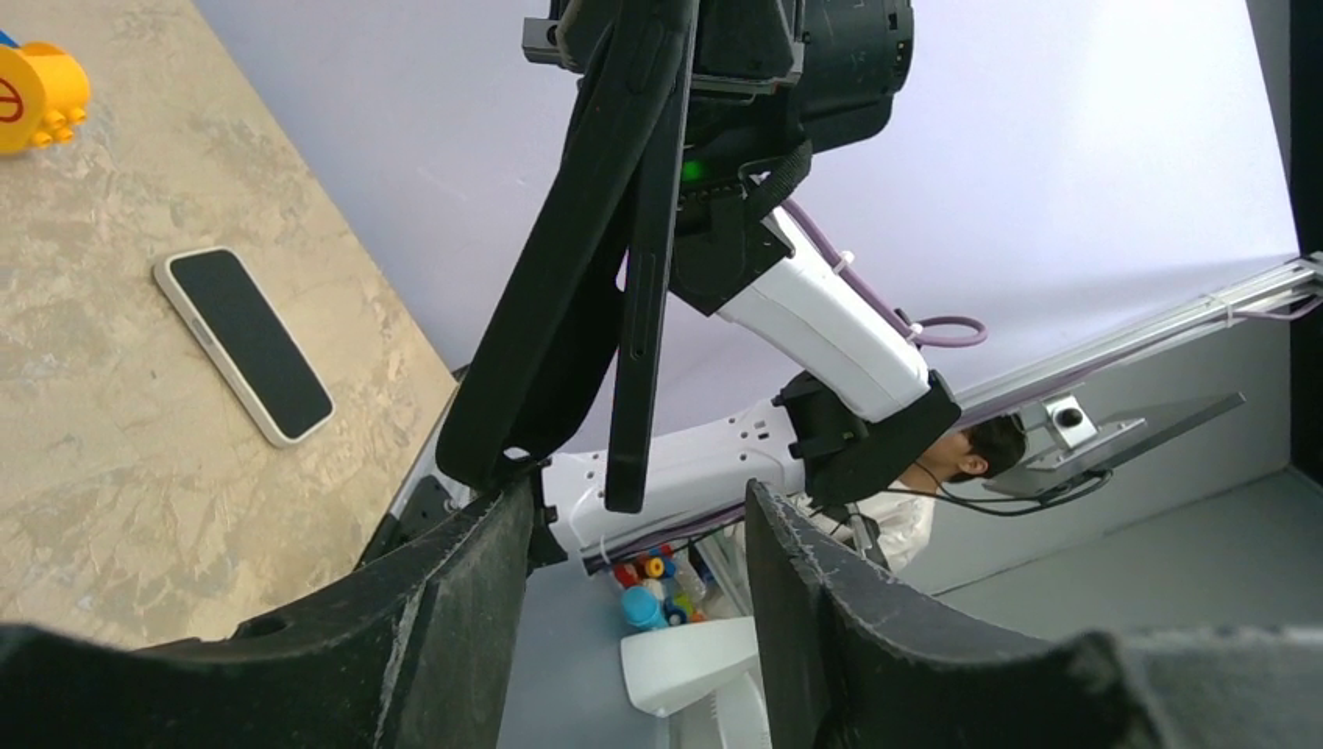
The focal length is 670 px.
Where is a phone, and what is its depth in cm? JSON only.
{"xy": [205, 280], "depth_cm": 46.9}
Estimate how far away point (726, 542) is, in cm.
151.3
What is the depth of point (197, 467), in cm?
41.8
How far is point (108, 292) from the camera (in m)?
0.408
